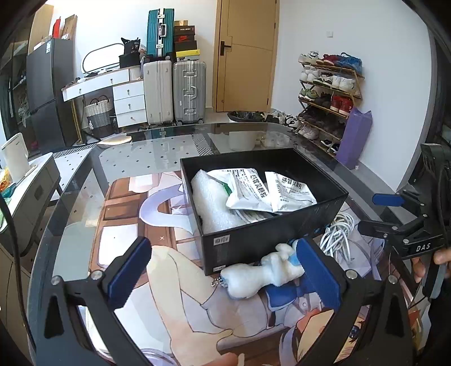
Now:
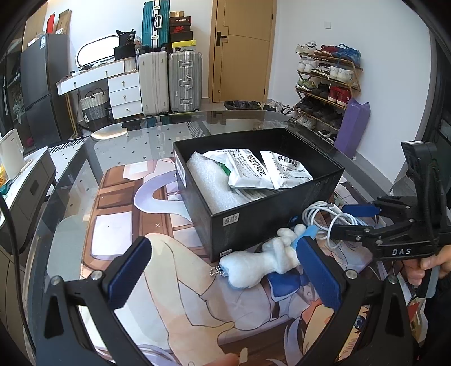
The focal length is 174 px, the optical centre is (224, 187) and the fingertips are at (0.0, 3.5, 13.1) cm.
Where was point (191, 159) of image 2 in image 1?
[196, 177]
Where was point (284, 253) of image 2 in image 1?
[281, 268]
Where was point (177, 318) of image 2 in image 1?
[180, 325]
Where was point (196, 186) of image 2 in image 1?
[195, 206]
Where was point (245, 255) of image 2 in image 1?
[245, 268]
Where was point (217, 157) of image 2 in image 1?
[220, 176]
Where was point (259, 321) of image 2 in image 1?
[256, 329]
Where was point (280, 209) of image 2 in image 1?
[277, 230]
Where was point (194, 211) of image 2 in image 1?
[196, 227]
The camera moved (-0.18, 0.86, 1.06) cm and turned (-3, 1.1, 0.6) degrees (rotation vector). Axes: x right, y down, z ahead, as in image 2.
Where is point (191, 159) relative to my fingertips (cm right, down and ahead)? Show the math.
Same point in image 1: (196, 177)
Lens distortion: small
Without the rotation = (196, 177) rotated by (3, -1.1, -0.6) degrees = (192, 168)
Shift in y = 168 - 159 = 9 px, too small to triangulate
Depth: about 19.0 cm
Right of the camera = (x - centre x) * depth / focal length = (191 - 224) * 19.0 / 174 = -3.6 cm
Down from the camera = (y - centre y) * depth / focal length = (159 - 187) * 19.0 / 174 = -3.1 cm
Offset = (right, down, depth) - fingertips = (-3.6, -3.1, 19.0) - (0.0, 3.5, 13.1) = (-3.6, -6.6, 5.9) cm
Would the fingertips close on that exact spot? no
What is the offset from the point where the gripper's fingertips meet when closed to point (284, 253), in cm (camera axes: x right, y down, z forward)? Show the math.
Same point in image 1: (281, 268)
Lens distortion: too large to triangulate
Depth: about 13.8 cm
Right of the camera: about 5.3 cm
Down from the camera: about 5.9 cm
Offset = (right, down, depth) - fingertips = (5.3, 5.9, 13.8) - (0.0, 3.5, 13.1) = (5.3, 2.4, 0.7) cm
Would the fingertips close on that exact spot? no
